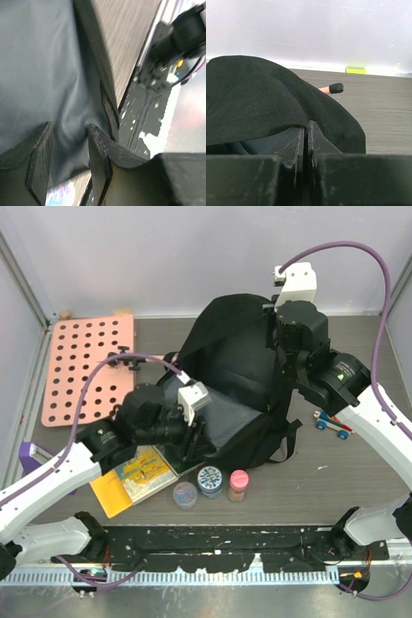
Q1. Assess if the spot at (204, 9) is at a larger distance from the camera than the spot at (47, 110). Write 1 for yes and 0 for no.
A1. 1

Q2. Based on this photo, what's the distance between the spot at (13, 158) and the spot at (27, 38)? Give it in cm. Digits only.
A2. 10.8

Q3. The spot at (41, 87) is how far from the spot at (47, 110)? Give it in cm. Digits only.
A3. 2.0

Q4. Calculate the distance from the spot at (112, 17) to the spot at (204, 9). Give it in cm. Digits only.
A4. 19.6

